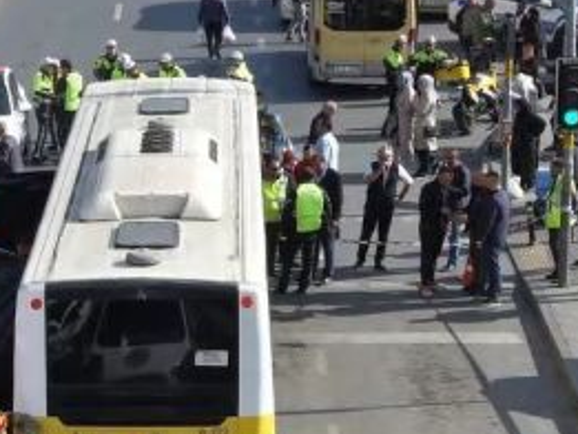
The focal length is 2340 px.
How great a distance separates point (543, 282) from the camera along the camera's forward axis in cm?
2845

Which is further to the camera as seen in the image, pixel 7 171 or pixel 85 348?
pixel 7 171

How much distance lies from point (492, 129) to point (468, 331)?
989 centimetres

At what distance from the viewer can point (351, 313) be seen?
27582 mm

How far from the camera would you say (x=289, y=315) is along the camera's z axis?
2737cm

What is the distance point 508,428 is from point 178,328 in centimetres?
600

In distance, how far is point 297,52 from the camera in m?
45.7

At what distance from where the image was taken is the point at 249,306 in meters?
18.2

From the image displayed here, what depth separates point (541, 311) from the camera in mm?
27069

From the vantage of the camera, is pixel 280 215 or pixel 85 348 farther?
pixel 280 215

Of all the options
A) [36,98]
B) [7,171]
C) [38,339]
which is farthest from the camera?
[36,98]

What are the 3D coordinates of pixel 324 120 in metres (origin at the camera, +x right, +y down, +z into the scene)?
(0.47, -1.27, 31.20)

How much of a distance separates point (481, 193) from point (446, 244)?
3382mm

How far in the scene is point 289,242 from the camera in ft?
91.1

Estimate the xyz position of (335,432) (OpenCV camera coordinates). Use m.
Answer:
(0.46, 2.13, 23.06)

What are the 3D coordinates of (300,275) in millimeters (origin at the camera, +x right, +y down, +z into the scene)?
(133, 708, 28300)

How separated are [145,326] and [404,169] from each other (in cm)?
1477

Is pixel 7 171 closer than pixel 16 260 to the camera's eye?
No

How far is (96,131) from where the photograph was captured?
23758 millimetres

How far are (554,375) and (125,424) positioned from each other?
312 inches

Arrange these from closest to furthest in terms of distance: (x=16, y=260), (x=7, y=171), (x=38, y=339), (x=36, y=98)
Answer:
(x=38, y=339), (x=16, y=260), (x=7, y=171), (x=36, y=98)

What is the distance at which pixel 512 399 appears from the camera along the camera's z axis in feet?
79.6

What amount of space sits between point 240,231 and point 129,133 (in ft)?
9.57
